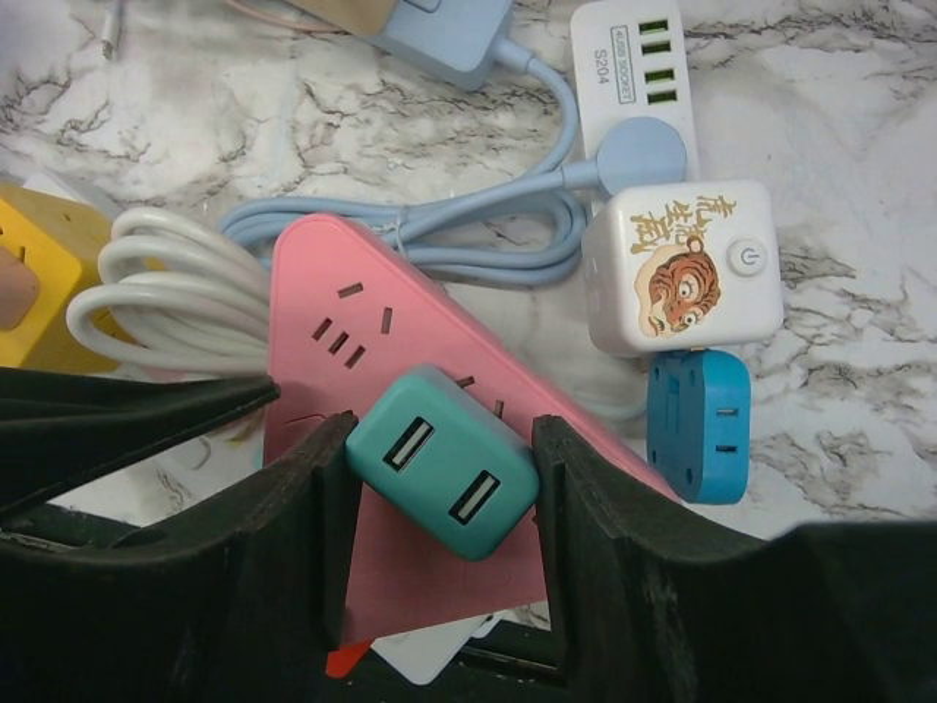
1. Were the white power strip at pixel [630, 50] moved across to the gripper's other side, would it appear right of the gripper in the image?
1. no
2. yes
1.
2. With y growing downward, would a filter keeping objects whose y is smaller than the y of the white power strip keep the yellow adapter cube at pixel [53, 235]?
1. yes
2. no
2.
3. Which is horizontally closer to the image's right edge, the white power strip or the yellow adapter cube at pixel [53, 235]?
1. the white power strip
2. the yellow adapter cube
1.
4. Suppose a robot must pull the yellow adapter cube at pixel [53, 235], not push it, so it lines up with the image centre. Which side of the yellow adapter cube at pixel [53, 235] should the gripper hold, left or right?
1. right
2. left
1.
